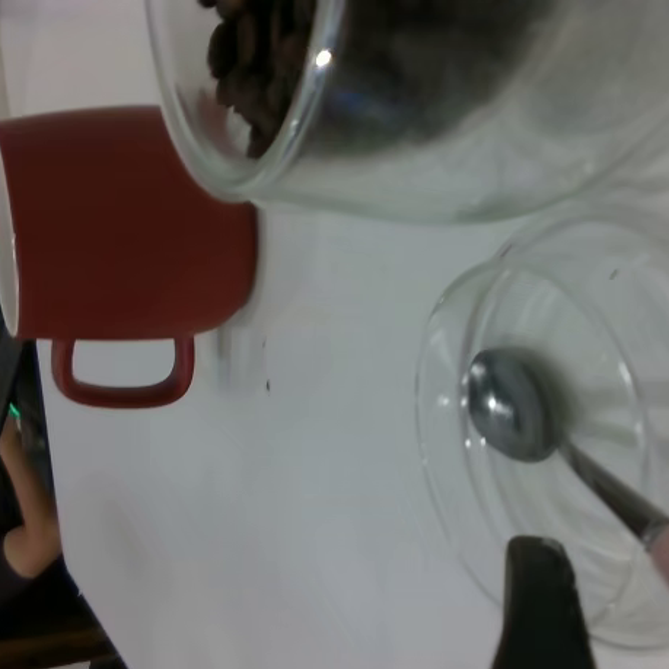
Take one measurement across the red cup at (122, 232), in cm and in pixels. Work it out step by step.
Physical size ≈ 12.5 cm
Opposite edges: (111, 108), (139, 407)
Size in pixels = √((139 − 111)² + (407 − 108)²) = 300 px
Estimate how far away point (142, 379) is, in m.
0.56
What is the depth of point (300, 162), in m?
0.13
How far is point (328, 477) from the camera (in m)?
0.32
